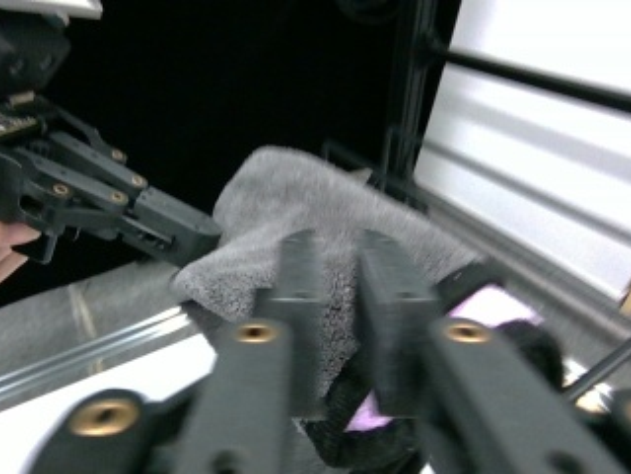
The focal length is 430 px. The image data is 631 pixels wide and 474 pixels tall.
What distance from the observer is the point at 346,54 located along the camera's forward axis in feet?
4.474

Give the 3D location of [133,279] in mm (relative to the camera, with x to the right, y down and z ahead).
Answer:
(-683, 159, 1576)

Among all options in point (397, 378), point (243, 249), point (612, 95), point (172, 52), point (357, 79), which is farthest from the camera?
point (357, 79)

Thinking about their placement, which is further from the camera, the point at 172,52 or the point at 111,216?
the point at 172,52

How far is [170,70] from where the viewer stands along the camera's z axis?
110.6 centimetres

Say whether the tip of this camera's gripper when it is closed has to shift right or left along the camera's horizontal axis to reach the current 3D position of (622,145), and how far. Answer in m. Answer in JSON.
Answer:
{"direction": "right", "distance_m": 0.822}

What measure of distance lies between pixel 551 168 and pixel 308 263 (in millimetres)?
1487

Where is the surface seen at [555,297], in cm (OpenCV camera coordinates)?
(78.2, 19.7, 142.6)

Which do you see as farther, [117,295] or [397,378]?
[117,295]

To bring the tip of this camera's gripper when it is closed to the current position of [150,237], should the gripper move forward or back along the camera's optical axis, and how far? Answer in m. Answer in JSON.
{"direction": "forward", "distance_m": 0.074}

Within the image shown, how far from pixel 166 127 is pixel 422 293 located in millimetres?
1225

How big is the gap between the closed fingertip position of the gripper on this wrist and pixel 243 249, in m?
0.070

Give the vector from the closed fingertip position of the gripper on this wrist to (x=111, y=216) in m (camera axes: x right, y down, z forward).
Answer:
(-0.090, -0.015, 0.063)

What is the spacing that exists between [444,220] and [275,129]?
77.8cm

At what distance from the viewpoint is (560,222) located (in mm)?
1400

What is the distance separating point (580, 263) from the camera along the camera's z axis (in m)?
1.388

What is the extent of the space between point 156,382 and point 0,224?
0.996ft

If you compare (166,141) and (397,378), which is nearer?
(397,378)

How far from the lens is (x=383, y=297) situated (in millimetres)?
78

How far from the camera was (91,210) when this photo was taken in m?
0.172

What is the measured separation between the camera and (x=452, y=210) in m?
1.717

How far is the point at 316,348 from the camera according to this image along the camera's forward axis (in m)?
0.080

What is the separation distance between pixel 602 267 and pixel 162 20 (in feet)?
4.699

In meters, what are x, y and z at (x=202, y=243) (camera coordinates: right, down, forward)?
(-0.052, 0.003, 0.193)

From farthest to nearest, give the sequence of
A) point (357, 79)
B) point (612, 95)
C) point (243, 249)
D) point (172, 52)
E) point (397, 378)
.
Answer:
point (357, 79) > point (172, 52) > point (612, 95) > point (243, 249) > point (397, 378)

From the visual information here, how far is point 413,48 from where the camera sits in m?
1.253

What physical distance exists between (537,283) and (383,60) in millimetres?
915
